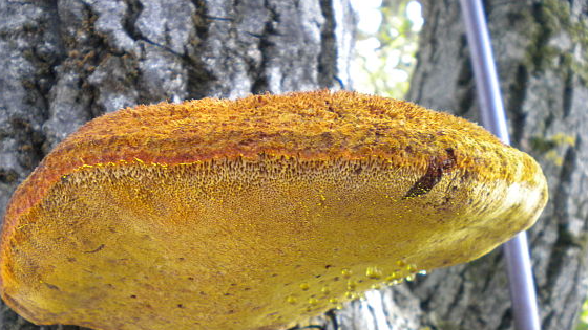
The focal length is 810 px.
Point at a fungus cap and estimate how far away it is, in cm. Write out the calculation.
Pixel: (250, 217)
Edges: (2, 255), (540, 171)
Apparent span = √((540 − 2)² + (255 − 171)²) = 545 px
Actual span ≈ 19.0 cm
Distance from the camera = focal length × actual span ÷ apparent span = 810 × 19.0 ÷ 545 = 28.2 cm
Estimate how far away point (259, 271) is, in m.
0.319
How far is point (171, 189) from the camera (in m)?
0.264
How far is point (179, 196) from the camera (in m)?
0.267
